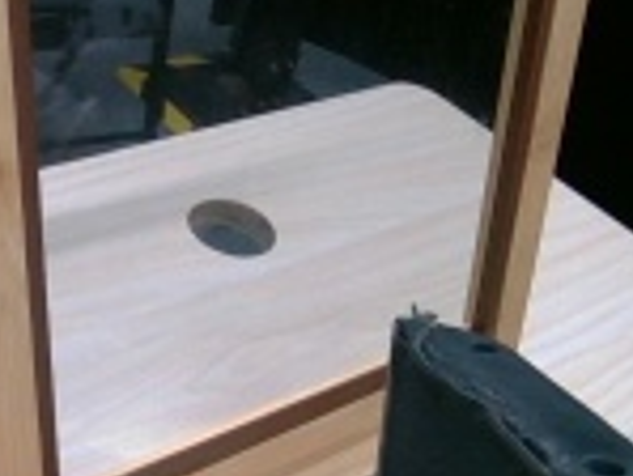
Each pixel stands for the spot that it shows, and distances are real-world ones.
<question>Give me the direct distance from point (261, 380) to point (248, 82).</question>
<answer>About 3.7 inches</answer>
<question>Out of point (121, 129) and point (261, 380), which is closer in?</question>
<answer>Point (121, 129)</answer>
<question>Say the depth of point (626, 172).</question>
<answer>About 42.9 inches</answer>
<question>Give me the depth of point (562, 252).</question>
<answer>About 23.8 inches</answer>
